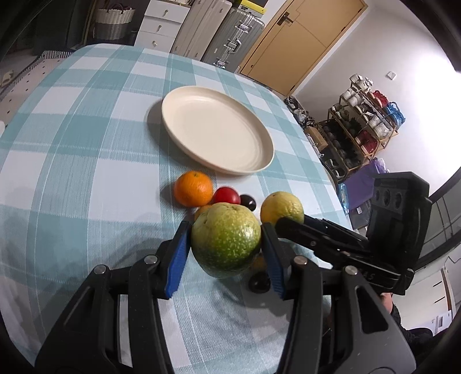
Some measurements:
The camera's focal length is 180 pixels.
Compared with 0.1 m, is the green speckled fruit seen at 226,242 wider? nope
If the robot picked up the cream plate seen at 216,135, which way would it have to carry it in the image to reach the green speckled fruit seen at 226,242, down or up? down
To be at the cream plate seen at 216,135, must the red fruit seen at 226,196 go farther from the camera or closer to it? farther
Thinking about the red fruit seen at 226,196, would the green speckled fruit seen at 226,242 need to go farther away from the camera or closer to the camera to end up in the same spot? farther
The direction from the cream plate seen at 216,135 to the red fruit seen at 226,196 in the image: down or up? down
